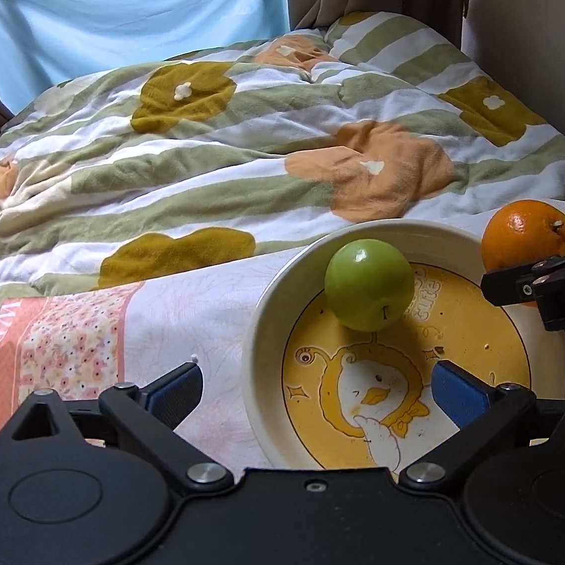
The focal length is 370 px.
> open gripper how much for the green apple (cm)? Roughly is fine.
Approx. 5 cm.
